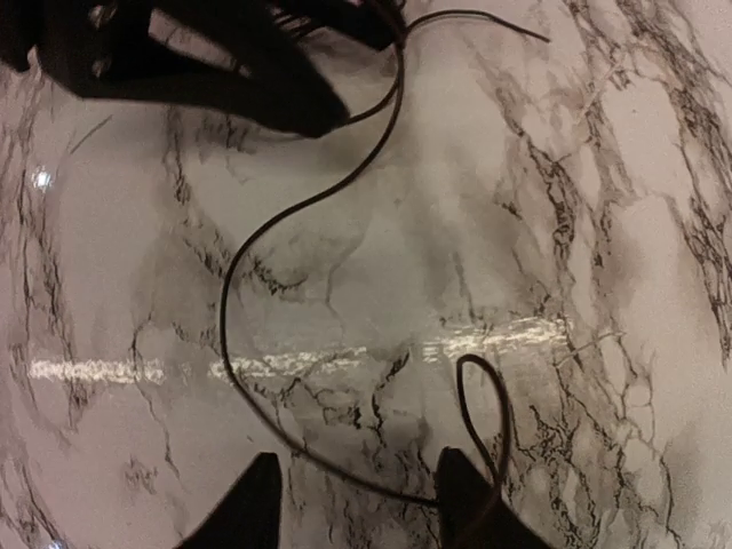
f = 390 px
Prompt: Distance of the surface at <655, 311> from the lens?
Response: 11.4 centimeters

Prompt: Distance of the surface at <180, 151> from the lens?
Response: 14.0 centimeters

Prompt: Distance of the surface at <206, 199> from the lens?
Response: 13.5 centimeters

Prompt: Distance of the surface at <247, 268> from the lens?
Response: 13.0 centimeters

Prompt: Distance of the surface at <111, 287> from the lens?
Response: 13.4 centimeters

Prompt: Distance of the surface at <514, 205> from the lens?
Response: 12.5 centimeters

